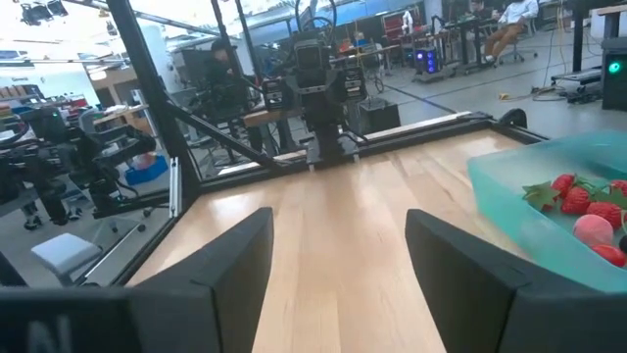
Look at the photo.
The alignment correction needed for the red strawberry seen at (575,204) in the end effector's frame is 29.3 cm to the right and 10.2 cm down.
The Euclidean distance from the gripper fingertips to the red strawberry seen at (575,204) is 39.0 cm.
